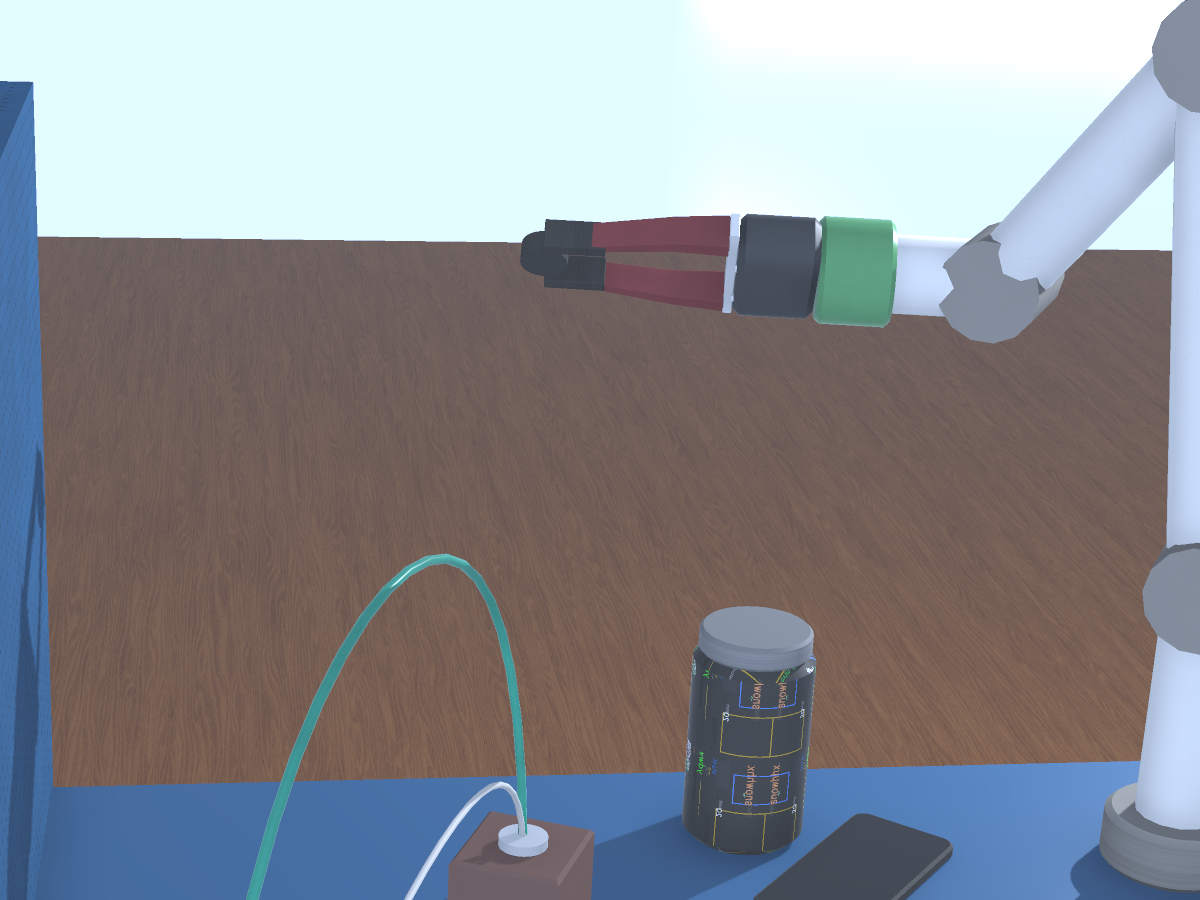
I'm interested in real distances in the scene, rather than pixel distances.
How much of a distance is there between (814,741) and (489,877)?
2.134 m

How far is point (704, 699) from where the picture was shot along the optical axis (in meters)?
1.396

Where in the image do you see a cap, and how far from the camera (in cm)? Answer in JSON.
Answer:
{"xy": [539, 258], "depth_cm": 148.5}

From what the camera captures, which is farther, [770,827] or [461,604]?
[461,604]

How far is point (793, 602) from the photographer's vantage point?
3703mm

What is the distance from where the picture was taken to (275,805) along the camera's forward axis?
34.52 inches

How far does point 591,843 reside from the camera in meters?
1.173

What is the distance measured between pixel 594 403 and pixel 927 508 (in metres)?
0.790

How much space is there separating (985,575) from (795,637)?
251.9 centimetres

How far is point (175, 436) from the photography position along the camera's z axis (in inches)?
169.99

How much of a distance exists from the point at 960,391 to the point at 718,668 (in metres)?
3.526

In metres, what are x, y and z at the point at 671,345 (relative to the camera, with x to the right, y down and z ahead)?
(0.155, -0.226, 5.054)

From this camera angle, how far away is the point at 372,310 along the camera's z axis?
17.059 ft

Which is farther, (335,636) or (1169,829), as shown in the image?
(335,636)

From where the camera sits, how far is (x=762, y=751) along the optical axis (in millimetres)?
1390

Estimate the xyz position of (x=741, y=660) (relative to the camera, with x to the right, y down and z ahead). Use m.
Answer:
(0.083, 0.124, 1.376)

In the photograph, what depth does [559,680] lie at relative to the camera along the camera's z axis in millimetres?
3378
